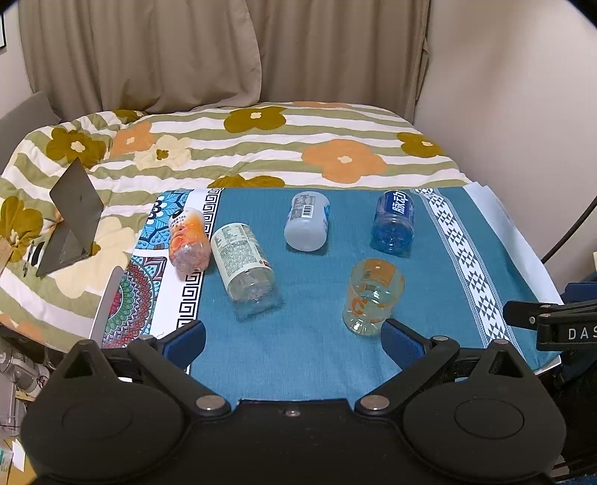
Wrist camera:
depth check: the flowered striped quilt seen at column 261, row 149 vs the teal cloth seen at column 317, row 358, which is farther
The flowered striped quilt
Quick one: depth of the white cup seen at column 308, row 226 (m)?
Approx. 0.368 meters
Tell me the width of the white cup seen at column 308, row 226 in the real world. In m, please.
Approx. 0.056 meters
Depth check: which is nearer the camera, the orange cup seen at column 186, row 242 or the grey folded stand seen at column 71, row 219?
The orange cup
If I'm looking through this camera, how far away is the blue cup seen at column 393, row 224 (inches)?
Approx. 14.6 inches
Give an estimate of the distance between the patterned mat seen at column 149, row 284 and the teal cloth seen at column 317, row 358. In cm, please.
Approx. 25.2 centimeters
